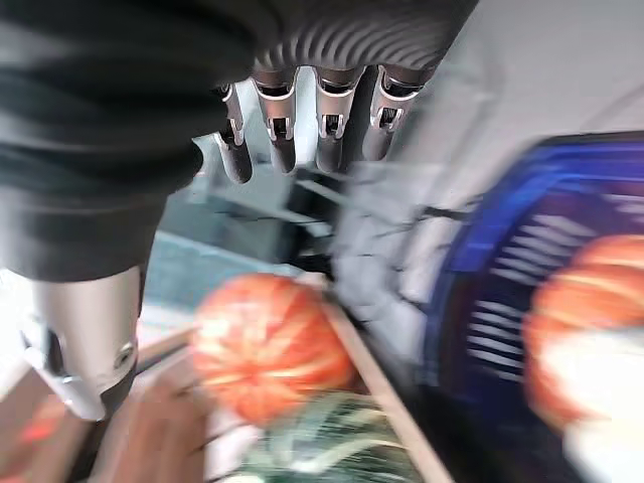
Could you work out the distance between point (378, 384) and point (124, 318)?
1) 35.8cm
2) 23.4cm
1
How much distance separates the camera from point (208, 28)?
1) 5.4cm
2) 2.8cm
1
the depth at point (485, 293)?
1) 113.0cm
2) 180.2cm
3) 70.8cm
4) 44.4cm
4
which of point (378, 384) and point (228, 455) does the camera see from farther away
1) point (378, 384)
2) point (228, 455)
2
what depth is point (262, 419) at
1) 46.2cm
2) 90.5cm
1
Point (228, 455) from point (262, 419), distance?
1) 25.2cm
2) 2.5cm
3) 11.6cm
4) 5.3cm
3
